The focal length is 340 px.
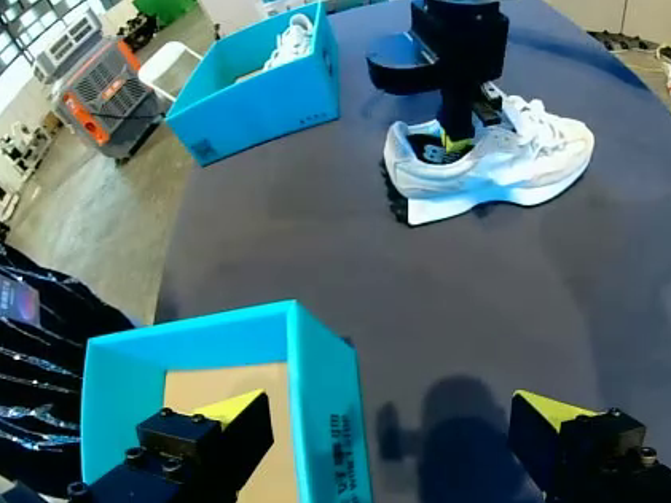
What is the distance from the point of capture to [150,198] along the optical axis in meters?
2.240

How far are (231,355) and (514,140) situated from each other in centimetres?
38.5

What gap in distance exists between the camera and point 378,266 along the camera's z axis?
39.7 centimetres

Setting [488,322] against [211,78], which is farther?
[211,78]

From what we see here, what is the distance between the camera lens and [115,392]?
328 millimetres

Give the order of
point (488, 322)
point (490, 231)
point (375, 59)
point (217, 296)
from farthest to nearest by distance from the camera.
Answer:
point (217, 296) > point (490, 231) > point (488, 322) > point (375, 59)

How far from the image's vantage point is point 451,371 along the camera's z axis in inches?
12.13

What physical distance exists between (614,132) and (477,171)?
0.307m

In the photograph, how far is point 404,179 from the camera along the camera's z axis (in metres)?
0.359

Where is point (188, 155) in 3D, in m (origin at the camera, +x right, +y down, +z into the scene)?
(-1.126, -0.723, 2.310)

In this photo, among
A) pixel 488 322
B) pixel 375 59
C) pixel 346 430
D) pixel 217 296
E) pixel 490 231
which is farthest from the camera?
pixel 217 296

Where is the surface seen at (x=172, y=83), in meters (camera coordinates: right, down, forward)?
(-1.108, -1.093, 1.835)

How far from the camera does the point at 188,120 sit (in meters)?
0.545

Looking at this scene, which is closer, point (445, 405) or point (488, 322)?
point (445, 405)

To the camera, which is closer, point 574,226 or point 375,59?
point 375,59

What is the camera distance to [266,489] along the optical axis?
0.304m

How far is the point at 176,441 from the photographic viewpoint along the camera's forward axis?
6.6 cm

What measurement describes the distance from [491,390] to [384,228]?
9.19 inches

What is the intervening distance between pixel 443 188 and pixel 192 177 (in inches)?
20.48

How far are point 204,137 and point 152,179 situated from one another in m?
2.205

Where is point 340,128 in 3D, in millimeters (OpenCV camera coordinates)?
(3, -214, 559)

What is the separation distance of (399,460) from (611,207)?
40.0cm

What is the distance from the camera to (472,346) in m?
0.313
